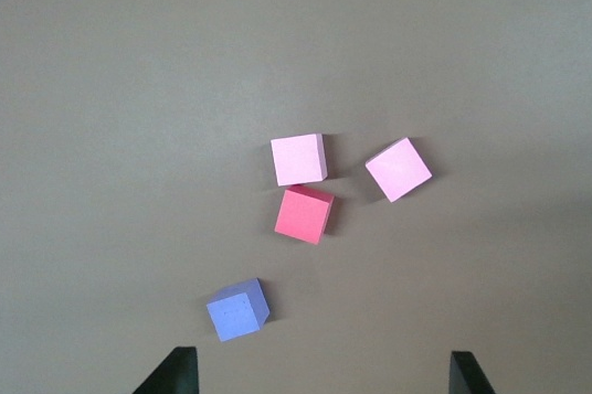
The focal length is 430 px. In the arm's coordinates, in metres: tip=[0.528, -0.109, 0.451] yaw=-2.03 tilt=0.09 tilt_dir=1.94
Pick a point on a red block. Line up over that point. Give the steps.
Red block: at (303, 214)
Where the gripper would land: (363, 205)
Gap right in the picture ≈ -0.078 m
Gap up in the picture ≈ -0.003 m
Picture right, in the arm's axes = (cos(yaw), sin(yaw)) = (cos(-2.03), sin(-2.03)) = (-0.443, -0.896)
Picture up, in the arm's axes = (-sin(yaw), cos(yaw)) = (0.896, -0.443)
Move = gap right * picture right + gap up * picture up = -0.078 * (-0.443, -0.896) + (-0.003) * (0.896, -0.443) = (0.032, 0.071) m
Goal = tip + move = (0.528, -0.109) + (0.032, 0.071) = (0.560, -0.038) m
Distance to move = sqrt(0.032^2 + 0.071^2) = 0.078 m
Lined up already (within 0.02 m)? 0.078 >= 0.02, so no
